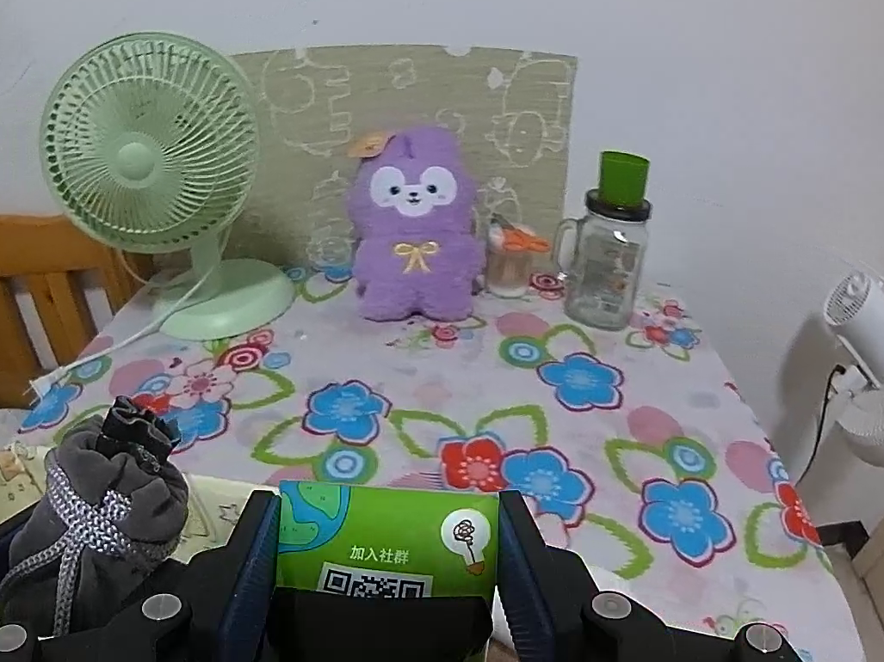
Q1. Which border of the frame, left or right, lies furthest from the green desk fan?
A1. right

Q2. If the photo is revealed on screen with an upward wipe, which of the pouch or the green desk fan shows up first?
A2. the pouch

Q3. A hand reaching in from which edge of the photo is more likely to knock the green desk fan, right or left?
A3. left

Q4. Is the strip of image to the left of the green lid wider than the strip to its right?
A4. yes

Q5. Were the wrist camera rolled upside down about its lens axis, would the pouch show up to the left or right of the purple plush toy?
A5. right

Q6. Should the photographer's focus distance for the pouch be set nearer or farther compared with that for the purple plush toy?
A6. nearer

